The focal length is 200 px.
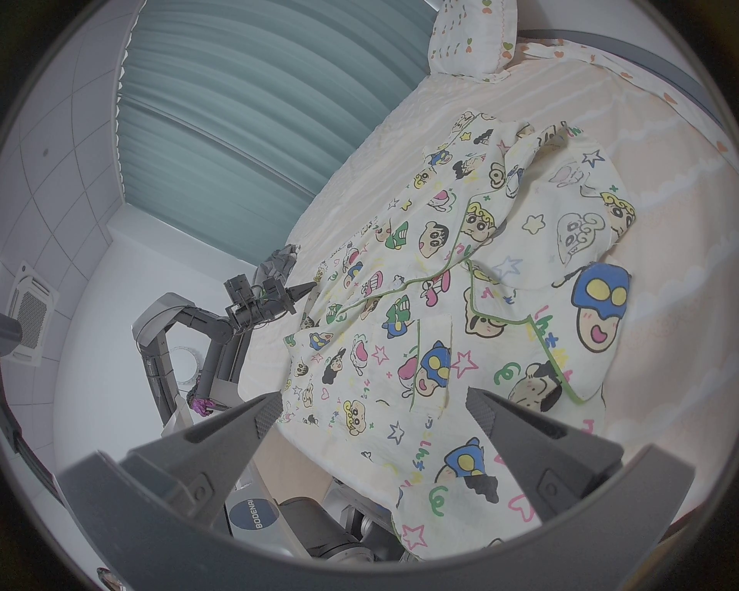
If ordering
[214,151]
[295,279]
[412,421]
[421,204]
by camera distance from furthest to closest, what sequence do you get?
[214,151] > [295,279] > [421,204] > [412,421]

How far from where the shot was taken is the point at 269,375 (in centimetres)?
59.3

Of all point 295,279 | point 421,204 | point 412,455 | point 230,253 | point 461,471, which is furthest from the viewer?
point 230,253

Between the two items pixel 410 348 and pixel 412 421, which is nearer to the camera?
pixel 412 421

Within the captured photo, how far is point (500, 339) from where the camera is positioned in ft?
0.445

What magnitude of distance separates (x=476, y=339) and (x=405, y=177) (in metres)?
0.369

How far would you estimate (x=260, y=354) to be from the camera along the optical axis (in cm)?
80.5

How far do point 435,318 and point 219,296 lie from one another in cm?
296.4

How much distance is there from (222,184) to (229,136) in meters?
0.528

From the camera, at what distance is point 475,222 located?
0.187 meters

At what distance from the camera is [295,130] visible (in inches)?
45.84

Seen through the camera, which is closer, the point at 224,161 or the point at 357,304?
the point at 357,304

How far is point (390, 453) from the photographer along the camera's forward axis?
167 millimetres

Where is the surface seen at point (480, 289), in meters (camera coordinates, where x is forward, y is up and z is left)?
(0.142, 0.005, -0.087)

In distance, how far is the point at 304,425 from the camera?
320 millimetres

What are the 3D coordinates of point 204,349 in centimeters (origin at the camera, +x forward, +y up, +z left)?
(213.4, -70.5, 218.4)

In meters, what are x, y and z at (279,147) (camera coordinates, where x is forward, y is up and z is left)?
(1.277, 1.179, 0.711)

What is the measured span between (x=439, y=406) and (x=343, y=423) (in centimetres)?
15.2

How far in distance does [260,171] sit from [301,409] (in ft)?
6.213

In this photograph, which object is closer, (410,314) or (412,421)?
(412,421)

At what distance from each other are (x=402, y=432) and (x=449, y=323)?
0.115 metres

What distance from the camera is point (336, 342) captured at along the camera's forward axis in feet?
1.045

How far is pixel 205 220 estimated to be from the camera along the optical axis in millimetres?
1885
